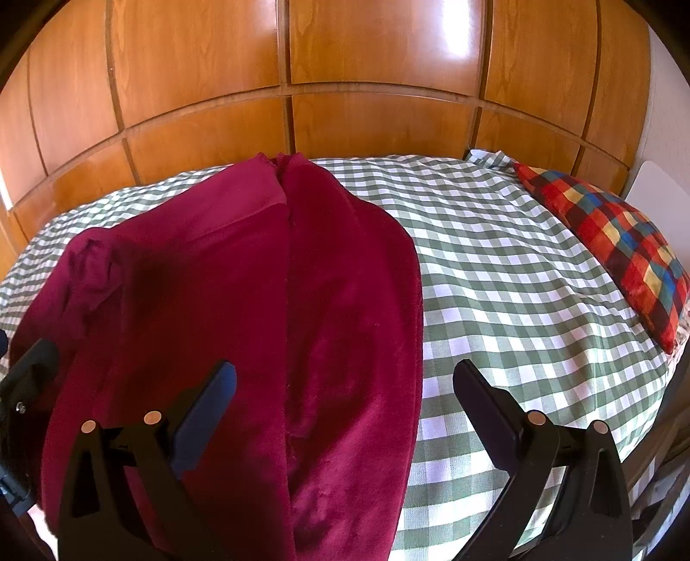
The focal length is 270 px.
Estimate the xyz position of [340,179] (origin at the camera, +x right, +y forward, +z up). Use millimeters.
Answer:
(-5, 371, 161)

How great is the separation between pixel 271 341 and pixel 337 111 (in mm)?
457

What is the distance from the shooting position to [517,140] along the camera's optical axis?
466 mm

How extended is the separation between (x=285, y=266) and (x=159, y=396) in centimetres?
13.6

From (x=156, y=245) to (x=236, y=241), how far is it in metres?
0.093

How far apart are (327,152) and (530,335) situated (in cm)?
47.7

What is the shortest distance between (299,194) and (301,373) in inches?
8.10

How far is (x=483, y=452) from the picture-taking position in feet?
0.425

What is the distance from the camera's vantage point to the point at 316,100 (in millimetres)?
409

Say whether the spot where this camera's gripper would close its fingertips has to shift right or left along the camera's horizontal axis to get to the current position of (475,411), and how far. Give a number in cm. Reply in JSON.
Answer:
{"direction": "right", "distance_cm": 4.8}

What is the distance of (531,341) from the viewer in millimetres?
189

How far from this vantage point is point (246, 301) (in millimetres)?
185

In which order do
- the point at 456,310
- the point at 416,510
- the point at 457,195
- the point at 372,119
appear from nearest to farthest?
the point at 416,510 → the point at 456,310 → the point at 457,195 → the point at 372,119

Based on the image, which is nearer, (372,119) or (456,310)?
(456,310)

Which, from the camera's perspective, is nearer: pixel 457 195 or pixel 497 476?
pixel 497 476

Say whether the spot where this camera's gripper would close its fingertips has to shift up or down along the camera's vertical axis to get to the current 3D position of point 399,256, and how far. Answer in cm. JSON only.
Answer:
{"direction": "up", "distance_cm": 6.4}

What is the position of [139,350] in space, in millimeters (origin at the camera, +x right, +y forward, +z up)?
(-150, 150, -44)

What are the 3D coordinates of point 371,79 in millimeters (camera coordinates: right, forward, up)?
(52, 383, 389)

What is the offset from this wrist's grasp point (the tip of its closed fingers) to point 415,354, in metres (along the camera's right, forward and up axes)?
(0.045, 0.035, -0.005)

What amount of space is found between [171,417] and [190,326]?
11.8 cm

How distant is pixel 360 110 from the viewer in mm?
430

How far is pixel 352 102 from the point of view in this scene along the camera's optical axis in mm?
417

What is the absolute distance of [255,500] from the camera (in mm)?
101

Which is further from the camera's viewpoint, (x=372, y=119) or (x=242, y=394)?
(x=372, y=119)

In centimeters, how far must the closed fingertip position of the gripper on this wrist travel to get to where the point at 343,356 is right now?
2.9

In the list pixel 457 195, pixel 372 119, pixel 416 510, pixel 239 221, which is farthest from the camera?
pixel 372 119

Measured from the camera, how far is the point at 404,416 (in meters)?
0.138
